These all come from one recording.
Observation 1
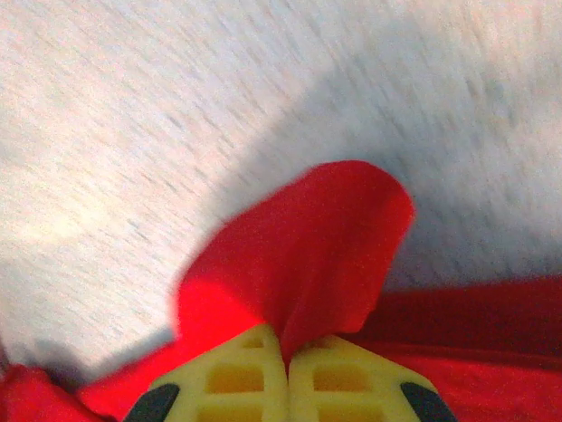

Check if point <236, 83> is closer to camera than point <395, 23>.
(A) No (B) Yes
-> A
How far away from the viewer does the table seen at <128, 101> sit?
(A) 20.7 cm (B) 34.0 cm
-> A
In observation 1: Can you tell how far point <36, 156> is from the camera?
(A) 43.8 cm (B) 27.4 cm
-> B
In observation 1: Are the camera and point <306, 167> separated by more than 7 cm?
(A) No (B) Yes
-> B
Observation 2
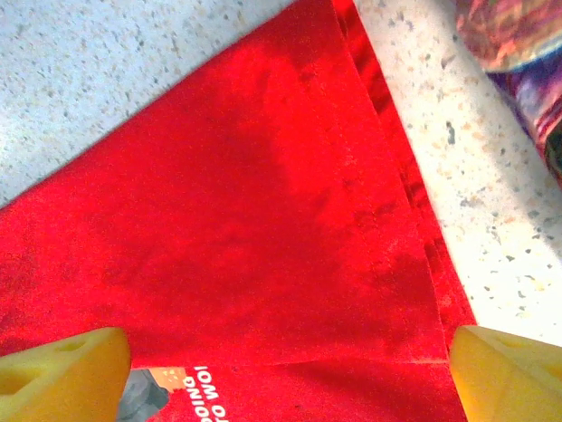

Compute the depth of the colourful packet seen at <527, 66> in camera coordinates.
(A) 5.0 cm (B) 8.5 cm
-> B
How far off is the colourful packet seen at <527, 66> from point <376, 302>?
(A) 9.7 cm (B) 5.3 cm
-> A
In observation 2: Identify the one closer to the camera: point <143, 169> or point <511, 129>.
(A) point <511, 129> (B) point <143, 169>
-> A
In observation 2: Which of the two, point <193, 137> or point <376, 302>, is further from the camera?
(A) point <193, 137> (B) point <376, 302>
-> A
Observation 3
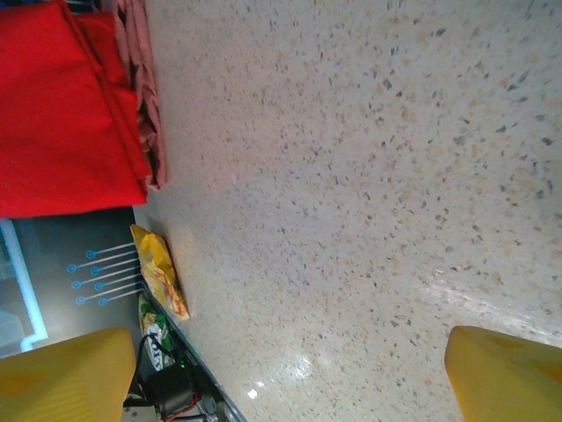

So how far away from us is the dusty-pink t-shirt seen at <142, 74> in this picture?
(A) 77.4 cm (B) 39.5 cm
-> B
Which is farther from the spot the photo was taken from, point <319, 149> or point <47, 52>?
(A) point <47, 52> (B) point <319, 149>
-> A
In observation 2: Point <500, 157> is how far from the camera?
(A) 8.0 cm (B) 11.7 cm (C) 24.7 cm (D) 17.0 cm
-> B
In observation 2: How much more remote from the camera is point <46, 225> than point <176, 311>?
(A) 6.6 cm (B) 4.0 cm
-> B
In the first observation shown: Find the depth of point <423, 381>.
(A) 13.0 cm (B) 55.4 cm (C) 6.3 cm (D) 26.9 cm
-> C
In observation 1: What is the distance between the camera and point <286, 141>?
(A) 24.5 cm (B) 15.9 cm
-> B
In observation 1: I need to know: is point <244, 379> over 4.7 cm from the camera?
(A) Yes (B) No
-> A
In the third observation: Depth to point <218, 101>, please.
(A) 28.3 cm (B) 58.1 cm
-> A
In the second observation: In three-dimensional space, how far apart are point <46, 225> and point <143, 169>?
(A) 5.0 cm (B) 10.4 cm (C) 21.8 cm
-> B
